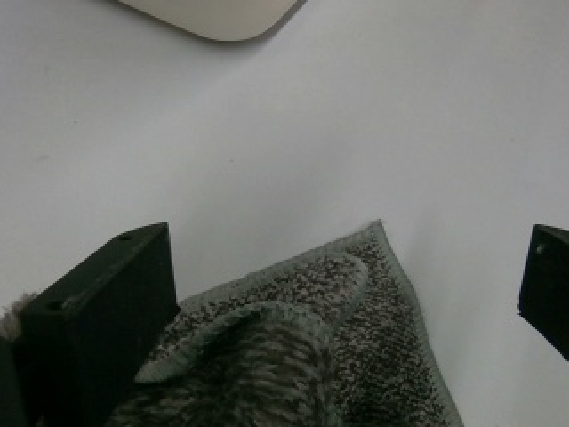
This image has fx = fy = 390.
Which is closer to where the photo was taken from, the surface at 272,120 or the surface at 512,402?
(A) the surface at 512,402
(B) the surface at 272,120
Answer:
(A)
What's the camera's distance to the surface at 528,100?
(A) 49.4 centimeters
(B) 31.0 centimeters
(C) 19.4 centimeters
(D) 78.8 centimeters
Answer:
(C)
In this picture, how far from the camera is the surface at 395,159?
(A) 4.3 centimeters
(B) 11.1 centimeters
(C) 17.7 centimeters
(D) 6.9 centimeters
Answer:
(C)
